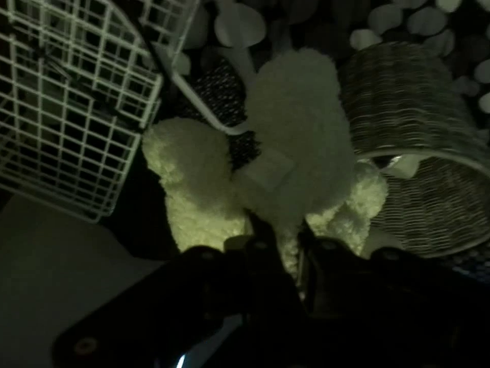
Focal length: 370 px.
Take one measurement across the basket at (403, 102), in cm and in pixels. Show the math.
Physical span ~ 36.0 cm
Edge pixels: (361, 50), (463, 250)
Apparent span = sqrt((463 - 361)**2 + (250 - 50)**2) = 225 px
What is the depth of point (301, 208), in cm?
14.6
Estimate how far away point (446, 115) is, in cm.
49.7
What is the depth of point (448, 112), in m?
0.51
